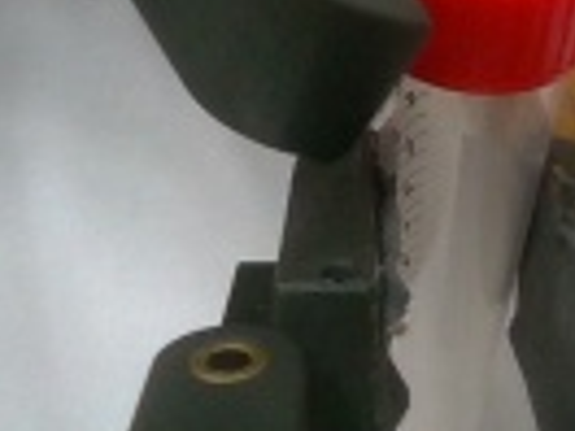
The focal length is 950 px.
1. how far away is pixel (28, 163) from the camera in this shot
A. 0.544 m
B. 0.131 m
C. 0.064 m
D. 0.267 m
D.
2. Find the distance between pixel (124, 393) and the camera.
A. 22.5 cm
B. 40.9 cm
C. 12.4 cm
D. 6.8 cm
A.
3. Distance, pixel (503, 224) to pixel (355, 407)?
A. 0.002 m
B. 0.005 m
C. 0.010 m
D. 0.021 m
D.
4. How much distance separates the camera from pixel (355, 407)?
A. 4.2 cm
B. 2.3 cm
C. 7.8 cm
C.
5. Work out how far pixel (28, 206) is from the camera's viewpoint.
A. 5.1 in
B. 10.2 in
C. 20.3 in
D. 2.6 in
B.
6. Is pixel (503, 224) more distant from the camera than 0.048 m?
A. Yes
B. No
A.
